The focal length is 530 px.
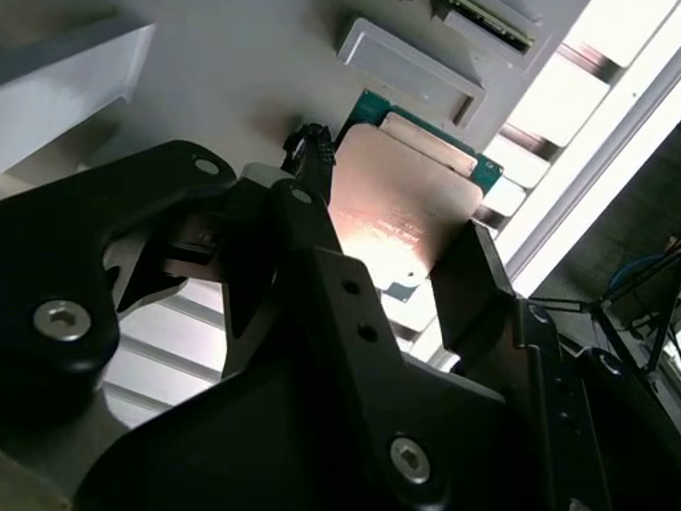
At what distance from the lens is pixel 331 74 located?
0.208m

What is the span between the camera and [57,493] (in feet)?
0.197

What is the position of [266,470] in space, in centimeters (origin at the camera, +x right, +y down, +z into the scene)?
(-0.9, 2.6, 6.4)

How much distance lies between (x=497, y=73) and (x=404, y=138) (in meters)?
0.087

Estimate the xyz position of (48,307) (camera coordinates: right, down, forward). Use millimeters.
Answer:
(-37, 7, 67)

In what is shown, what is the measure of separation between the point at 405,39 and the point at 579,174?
0.334ft

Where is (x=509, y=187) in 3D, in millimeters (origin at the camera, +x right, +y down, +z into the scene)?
(78, -31, 239)

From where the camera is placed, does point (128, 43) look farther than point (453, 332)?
Yes

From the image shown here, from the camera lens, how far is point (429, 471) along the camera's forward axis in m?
0.065

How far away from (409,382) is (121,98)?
191 mm

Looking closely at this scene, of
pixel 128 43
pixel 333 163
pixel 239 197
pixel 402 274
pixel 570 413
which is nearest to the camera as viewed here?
pixel 570 413

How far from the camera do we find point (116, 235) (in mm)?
85

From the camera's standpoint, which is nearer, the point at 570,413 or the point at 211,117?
the point at 570,413

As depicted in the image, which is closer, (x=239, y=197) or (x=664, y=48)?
(x=239, y=197)

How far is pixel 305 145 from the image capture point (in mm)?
143

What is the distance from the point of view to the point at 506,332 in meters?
0.116

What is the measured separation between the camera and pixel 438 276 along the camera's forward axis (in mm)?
158

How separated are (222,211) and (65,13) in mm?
150

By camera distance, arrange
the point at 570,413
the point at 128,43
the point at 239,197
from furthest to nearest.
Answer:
1. the point at 128,43
2. the point at 239,197
3. the point at 570,413

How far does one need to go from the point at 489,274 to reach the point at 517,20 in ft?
0.314

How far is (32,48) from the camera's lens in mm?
143

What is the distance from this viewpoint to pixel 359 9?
7.67 inches

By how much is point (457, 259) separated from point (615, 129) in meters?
0.125
